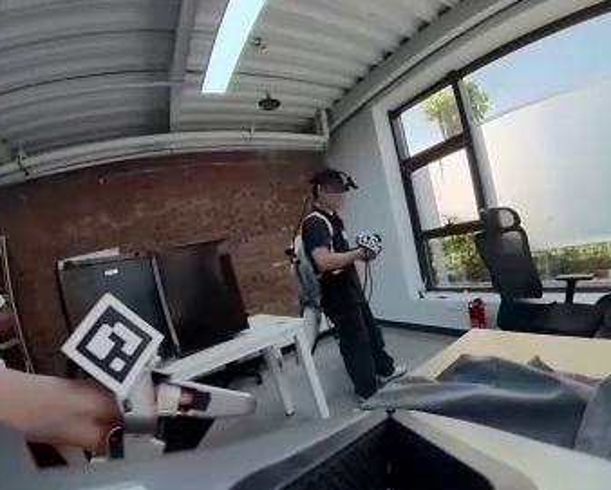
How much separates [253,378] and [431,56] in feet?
11.185

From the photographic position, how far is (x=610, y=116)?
3.420ft

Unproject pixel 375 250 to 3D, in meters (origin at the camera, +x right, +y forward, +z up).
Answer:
(0.369, 1.439, -0.025)

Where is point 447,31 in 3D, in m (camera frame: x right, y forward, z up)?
(0.975, 1.719, 1.757)

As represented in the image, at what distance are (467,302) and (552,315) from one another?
3.315ft

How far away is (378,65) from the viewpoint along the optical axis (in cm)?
246.4

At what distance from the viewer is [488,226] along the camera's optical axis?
4.562ft

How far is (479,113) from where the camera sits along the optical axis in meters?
2.002

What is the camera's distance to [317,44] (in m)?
2.146

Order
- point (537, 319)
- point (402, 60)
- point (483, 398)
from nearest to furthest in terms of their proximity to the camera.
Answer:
point (483, 398) → point (537, 319) → point (402, 60)

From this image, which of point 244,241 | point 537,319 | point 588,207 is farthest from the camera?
point 244,241

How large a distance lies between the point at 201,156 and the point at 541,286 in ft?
11.348

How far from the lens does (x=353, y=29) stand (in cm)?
198.3

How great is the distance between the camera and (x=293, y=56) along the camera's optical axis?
229.3 centimetres

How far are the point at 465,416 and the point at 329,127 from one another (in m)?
3.550

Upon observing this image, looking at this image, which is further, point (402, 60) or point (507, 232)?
point (402, 60)

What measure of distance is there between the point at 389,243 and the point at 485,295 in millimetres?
1176

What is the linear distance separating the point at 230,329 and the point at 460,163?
233.5 centimetres

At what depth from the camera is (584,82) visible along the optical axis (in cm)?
115.8

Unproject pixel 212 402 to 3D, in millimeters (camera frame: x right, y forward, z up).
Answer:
(-98, 246, -147)

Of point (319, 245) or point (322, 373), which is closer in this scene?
point (319, 245)

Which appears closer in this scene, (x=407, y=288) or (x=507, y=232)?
(x=507, y=232)

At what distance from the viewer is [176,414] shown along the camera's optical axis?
227 mm
